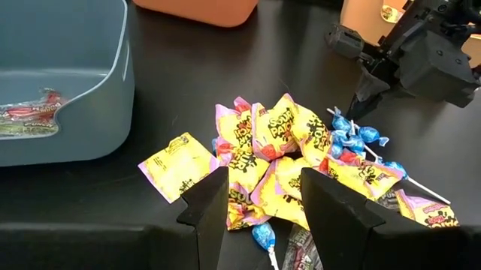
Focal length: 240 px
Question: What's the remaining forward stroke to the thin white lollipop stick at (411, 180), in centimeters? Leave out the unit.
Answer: 16.3

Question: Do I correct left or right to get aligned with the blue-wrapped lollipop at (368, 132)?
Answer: right

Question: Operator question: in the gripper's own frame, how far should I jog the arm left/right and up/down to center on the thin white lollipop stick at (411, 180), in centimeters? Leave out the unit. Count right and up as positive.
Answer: (19.5, -9.4)

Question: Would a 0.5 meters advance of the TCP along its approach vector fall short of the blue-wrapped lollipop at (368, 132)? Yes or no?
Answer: No

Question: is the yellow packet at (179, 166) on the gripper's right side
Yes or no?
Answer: No

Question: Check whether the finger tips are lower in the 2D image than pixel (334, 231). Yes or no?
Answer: No

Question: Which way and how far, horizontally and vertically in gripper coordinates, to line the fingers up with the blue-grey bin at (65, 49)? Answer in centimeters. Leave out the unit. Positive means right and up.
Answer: (-25.5, 5.7)

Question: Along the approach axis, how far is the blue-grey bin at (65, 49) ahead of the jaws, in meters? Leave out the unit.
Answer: 0.256

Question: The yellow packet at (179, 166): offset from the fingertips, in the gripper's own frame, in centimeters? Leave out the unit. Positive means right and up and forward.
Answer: (-8.3, -7.0, 15.3)

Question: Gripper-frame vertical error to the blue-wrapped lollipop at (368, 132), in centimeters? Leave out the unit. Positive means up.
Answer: -4.7

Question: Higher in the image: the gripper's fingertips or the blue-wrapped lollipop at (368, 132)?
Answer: The blue-wrapped lollipop at (368, 132)

